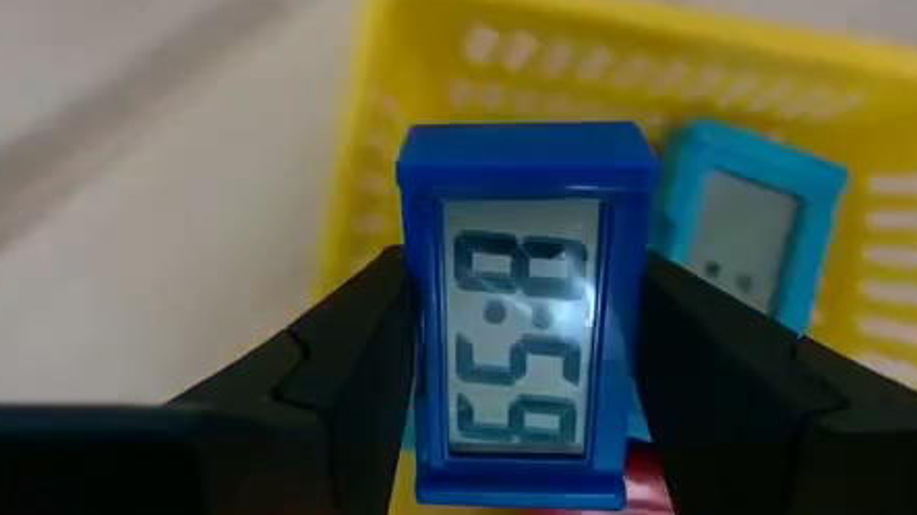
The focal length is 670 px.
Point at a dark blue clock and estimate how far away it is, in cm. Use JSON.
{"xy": [524, 193], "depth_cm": 8.8}
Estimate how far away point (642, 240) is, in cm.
9.0
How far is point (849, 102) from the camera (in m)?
0.12
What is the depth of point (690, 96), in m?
0.13
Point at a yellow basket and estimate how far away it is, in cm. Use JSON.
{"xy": [506, 36], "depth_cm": 11.7}
